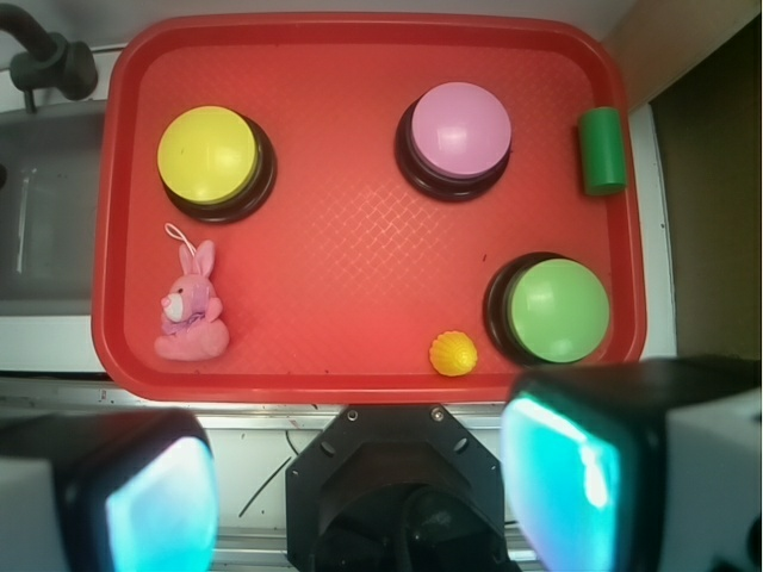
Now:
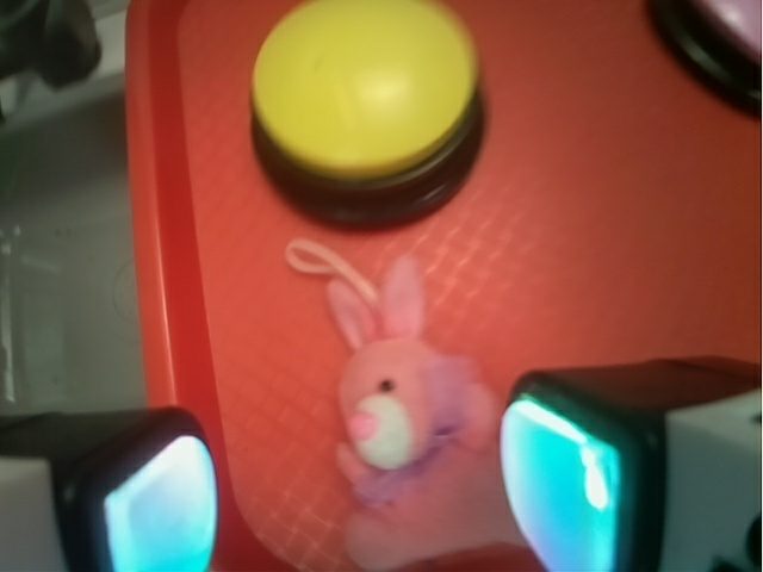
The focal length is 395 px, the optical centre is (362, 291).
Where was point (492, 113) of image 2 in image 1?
[281, 177]
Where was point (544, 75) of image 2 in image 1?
[314, 161]
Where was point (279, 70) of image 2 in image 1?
[167, 149]
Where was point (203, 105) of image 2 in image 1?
[143, 138]
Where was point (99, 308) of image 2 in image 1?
[76, 231]
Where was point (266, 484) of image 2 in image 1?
[136, 326]
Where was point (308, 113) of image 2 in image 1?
[174, 173]
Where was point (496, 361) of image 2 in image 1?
[246, 295]
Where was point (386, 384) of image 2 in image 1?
[180, 290]
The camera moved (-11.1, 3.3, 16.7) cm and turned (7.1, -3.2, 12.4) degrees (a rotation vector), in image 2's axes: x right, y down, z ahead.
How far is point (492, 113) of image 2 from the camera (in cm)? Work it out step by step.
In image 1: (281, 177)
Lens distortion: small
Without the rotation = (281, 177) rotated by (-7.1, 3.2, -12.4) degrees = (289, 246)
Parallax in x = 289 - 492 = -203 px
Pixels from centre = 289 - 362 = -73 px
Depth = (focal length · move right - pixels from centre · move ahead) / parallax = (395 · (-11.1) - (-73) · 16.7) / (-203) = (-4384.5 - (-1219.1)) / (-203) = -3165.4 / (-203) = 15.6 cm
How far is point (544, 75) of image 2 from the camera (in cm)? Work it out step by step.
In image 1: (314, 161)
Lens distortion: too large to triangulate
Estimated depth ≈ 15.4 cm
